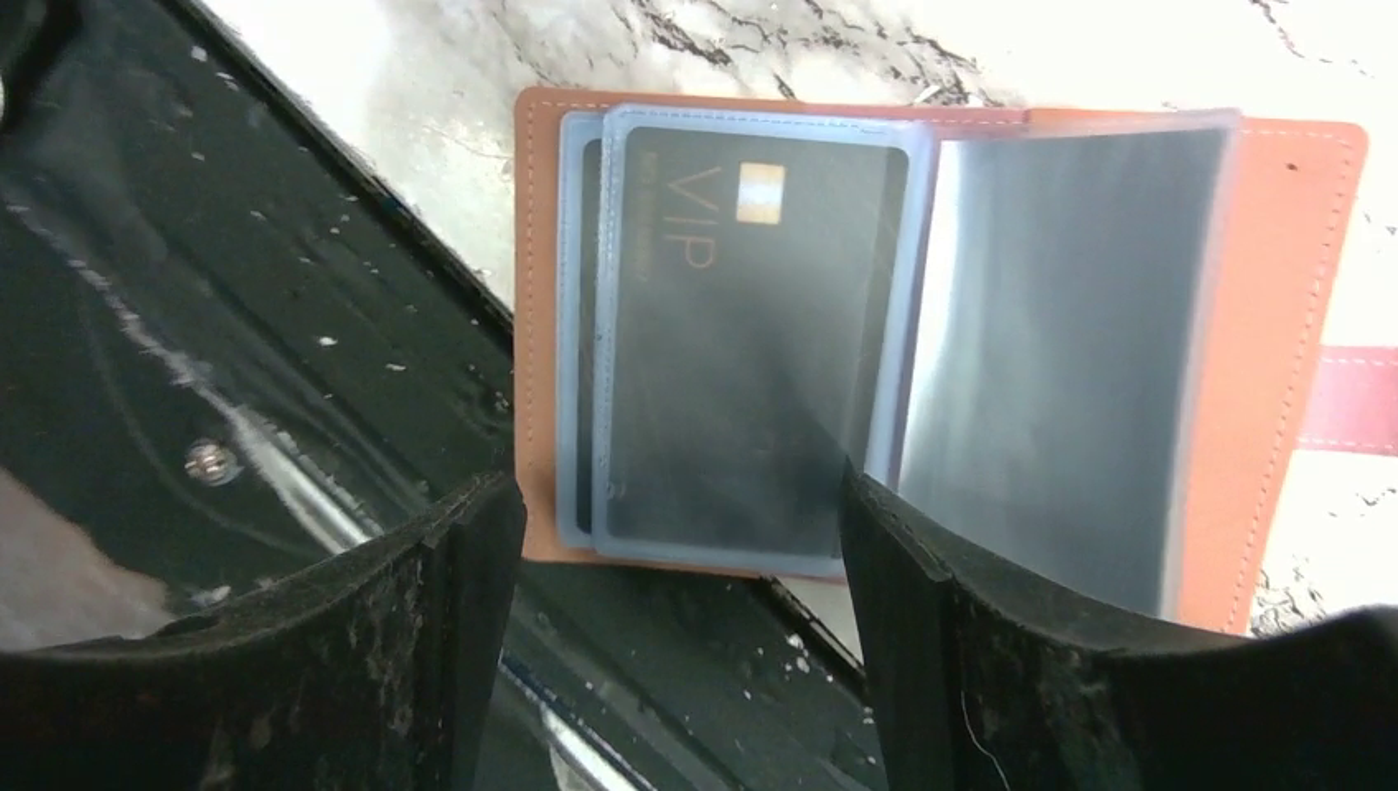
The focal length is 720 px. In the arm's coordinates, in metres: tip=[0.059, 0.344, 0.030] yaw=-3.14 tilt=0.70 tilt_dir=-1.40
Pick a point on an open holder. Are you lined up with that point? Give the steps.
Open holder: pixel (1303, 330)
Going straight down, the gripper lands at: (683, 480)
Error right in the picture: about 0.124 m
Error up in the picture: about 0.032 m
Picture right, in the arm's axes = (cos(yaw), sin(yaw)) = (cos(-3.14), sin(-3.14)) = (-1.000, -0.002)
Picture up, in the arm's axes = (-sin(yaw), cos(yaw)) = (0.002, -1.000)
Move = error right * picture right + error up * picture up = 0.124 * (-1.000, -0.002) + 0.032 * (0.002, -1.000) = (-0.124, -0.032) m
Target = tip + move = (0.059, 0.344) + (-0.124, -0.032) = (-0.065, 0.312) m
Length of the move = sqrt((-0.124)^2 + (-0.032)^2) = 0.128 m
Lined up (within 0.02 m)? 0.128 >= 0.02, so no
